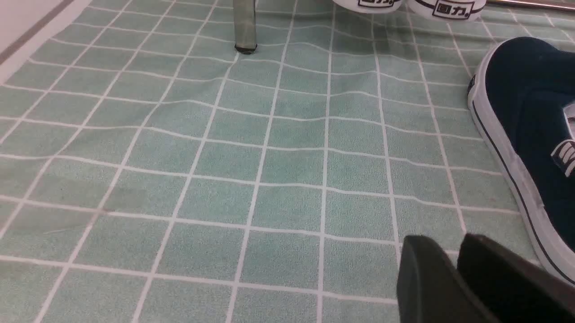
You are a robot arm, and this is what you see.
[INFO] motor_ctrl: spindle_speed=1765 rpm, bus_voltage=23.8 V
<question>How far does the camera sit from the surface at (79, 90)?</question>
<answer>34.9cm.</answer>
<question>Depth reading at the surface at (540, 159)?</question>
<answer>26.1cm.</answer>
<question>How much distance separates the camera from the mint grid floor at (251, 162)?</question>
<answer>30.1cm.</answer>
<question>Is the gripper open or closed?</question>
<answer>The gripper looks closed or nearly closed, as its dark tips are close together.</answer>
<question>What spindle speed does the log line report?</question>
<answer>The log line reports a spindle speed of 1765 rpm.</answer>
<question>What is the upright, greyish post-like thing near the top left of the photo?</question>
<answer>A metal leg</answer>
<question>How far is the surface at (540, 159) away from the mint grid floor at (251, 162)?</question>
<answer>19.3cm.</answer>
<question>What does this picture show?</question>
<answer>A pale green surface with a white grid pattern, with a metal leg and white rounded objects at the top, a dark blue item with a pale rim at the right, and dark gripper parts at the lower right.</answer>
